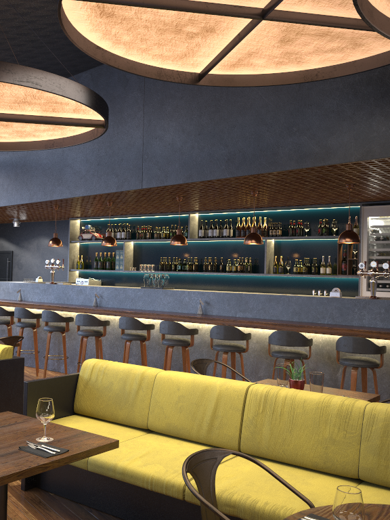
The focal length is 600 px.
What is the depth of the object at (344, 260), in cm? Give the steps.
Opposite edges: (344, 250), (344, 275)
Physical size ≈ 36.4 cm
Size in the image = 275 - 250 = 25 px
Distance = focal length × physical size / size in the image = 600 × 36.4 / 25 = 873.6 cm
